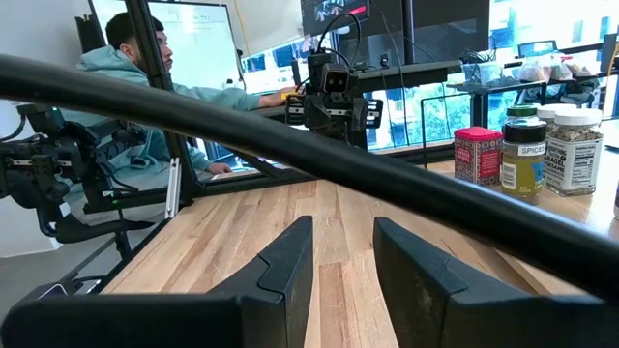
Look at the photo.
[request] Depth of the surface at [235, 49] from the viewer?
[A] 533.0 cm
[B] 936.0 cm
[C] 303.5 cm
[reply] [C] 303.5 cm
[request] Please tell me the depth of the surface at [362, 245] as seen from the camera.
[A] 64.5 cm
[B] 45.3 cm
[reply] [B] 45.3 cm
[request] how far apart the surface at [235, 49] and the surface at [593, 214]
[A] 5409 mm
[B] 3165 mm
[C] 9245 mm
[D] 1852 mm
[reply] [B] 3165 mm
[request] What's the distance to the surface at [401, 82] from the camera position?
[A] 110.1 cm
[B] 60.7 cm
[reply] [A] 110.1 cm
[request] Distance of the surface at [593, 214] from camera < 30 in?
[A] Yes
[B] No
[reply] [A] Yes
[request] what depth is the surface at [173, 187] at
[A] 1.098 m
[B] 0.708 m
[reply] [B] 0.708 m
